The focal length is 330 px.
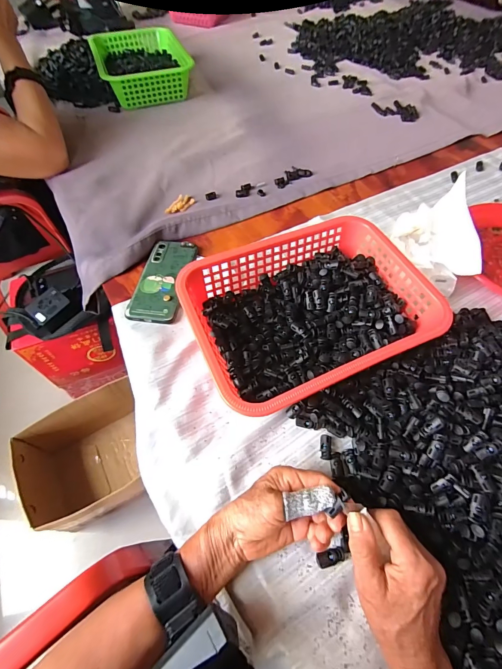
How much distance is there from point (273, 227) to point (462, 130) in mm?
539

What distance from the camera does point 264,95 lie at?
0.816m

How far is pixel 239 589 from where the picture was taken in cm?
31.7

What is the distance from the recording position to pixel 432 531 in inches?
12.47

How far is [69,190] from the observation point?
62.2 cm

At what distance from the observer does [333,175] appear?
0.640 metres

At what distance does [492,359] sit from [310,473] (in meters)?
0.267

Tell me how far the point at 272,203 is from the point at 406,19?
0.954 metres

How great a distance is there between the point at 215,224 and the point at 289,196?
6.19 inches

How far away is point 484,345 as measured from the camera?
1.331 ft

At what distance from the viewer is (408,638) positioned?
0.255 m

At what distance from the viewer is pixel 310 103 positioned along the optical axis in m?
0.800

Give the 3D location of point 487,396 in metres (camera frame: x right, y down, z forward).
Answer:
(0.263, 0.069, 0.363)

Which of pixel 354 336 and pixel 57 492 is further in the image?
pixel 57 492

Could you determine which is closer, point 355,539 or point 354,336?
point 355,539

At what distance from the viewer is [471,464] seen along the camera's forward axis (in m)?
0.328

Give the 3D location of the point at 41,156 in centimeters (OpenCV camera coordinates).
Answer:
(-37.6, -32.1, 58.6)

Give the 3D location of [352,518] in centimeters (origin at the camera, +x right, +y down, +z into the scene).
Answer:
(9.1, 16.5, 29.2)

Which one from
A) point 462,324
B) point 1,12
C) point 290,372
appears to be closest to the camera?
point 290,372

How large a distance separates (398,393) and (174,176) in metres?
0.557

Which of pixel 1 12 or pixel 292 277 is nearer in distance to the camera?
pixel 292 277

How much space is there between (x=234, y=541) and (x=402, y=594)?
0.144 m

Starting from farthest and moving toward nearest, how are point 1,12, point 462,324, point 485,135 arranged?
point 485,135 → point 1,12 → point 462,324
